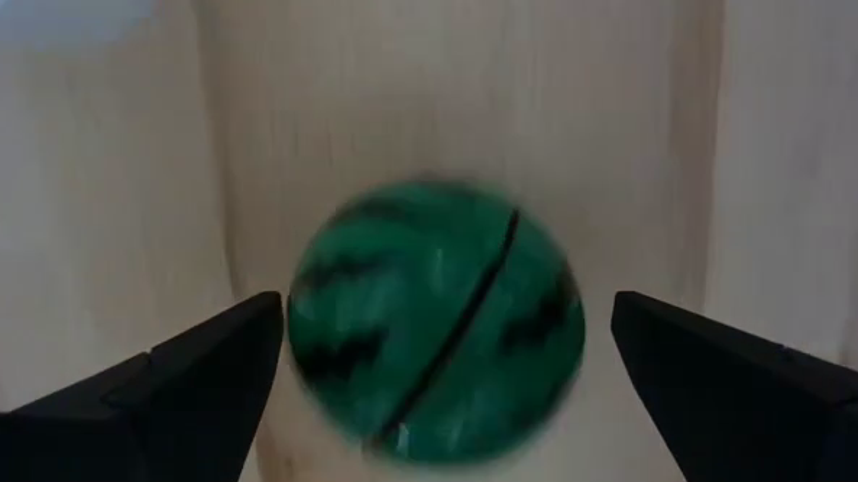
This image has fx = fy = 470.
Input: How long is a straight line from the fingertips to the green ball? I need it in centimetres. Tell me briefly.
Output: The straight-line distance between the gripper tips and the green ball is 1.7 centimetres.
